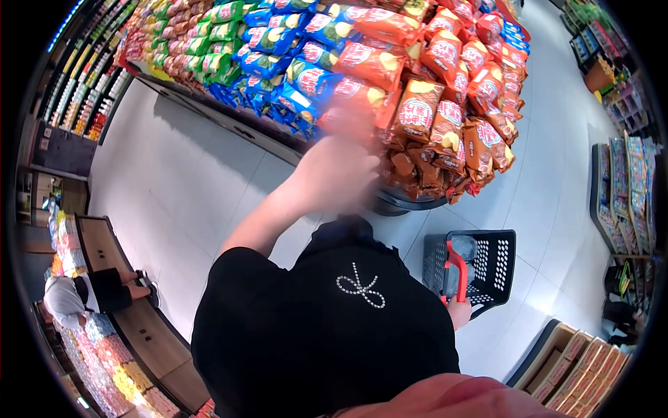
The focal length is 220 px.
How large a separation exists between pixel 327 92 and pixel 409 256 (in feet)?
3.870

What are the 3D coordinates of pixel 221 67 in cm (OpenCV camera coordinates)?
(-29.1, -33.0, 38.0)

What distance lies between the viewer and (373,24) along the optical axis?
8.88 inches

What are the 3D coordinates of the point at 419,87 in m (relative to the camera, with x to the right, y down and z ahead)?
(0.113, -0.170, 0.267)

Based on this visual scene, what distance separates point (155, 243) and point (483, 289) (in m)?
2.919

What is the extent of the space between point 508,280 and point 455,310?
2.167 feet

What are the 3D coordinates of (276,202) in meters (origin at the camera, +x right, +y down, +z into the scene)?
(-0.082, -0.002, 0.262)

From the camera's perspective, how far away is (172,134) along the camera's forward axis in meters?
1.704

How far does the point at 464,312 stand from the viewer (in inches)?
17.68

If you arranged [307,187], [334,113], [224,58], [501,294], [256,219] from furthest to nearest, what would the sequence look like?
[501,294] > [224,58] > [334,113] > [256,219] > [307,187]

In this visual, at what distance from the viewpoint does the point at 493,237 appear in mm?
959

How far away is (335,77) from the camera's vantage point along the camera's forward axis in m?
0.292

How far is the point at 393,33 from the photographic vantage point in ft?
0.725

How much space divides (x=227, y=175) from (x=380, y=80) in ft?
5.254

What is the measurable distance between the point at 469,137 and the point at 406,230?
3.649 feet

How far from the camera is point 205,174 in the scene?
5.081 ft

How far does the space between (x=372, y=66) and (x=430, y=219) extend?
1274 millimetres

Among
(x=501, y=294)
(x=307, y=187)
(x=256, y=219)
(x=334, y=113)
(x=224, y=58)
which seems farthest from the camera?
(x=501, y=294)

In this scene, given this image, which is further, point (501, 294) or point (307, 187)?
point (501, 294)

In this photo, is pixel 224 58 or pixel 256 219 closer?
pixel 256 219

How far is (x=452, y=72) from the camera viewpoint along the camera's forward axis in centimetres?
25.2

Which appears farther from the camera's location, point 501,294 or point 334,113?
point 501,294

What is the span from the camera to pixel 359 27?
240 mm
